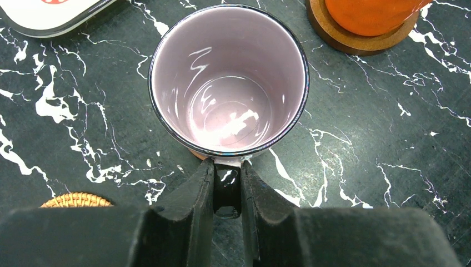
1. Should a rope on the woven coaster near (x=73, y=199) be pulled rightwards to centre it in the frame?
yes
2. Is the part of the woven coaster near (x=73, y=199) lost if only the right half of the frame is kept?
yes
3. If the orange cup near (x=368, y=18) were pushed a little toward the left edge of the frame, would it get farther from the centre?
no
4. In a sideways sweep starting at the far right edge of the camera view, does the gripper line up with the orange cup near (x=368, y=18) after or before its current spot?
before
